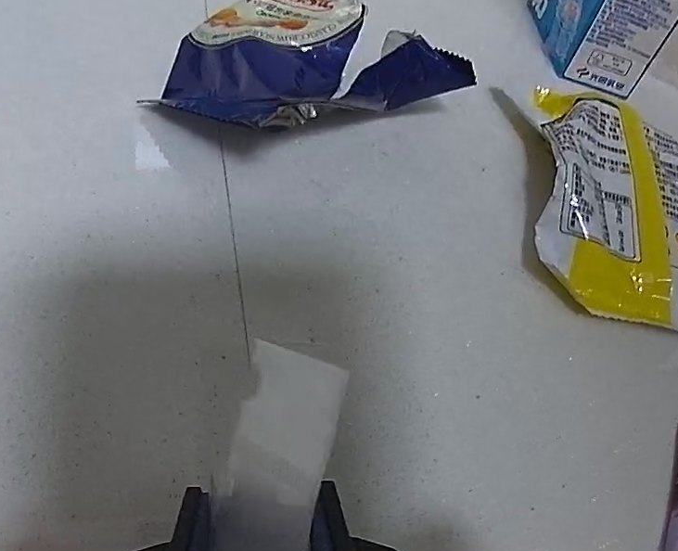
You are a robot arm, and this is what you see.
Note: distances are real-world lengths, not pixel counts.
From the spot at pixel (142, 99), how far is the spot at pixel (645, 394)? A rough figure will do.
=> 193 mm
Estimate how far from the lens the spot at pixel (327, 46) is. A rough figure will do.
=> 154 mm
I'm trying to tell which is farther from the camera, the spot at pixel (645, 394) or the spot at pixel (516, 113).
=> The spot at pixel (516, 113)
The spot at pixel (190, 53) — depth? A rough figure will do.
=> 163 mm
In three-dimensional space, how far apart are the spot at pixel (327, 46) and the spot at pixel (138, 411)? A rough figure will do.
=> 112 mm
